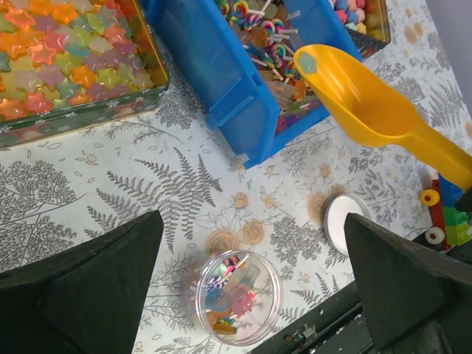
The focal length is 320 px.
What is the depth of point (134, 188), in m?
0.314
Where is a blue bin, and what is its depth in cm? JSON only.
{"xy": [198, 37], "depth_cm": 30.0}
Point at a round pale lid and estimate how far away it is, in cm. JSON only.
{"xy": [348, 204], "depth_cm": 44.7}
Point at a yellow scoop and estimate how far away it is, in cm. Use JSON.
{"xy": [376, 116], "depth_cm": 28.3}
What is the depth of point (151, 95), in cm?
29.5
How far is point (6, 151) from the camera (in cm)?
26.8
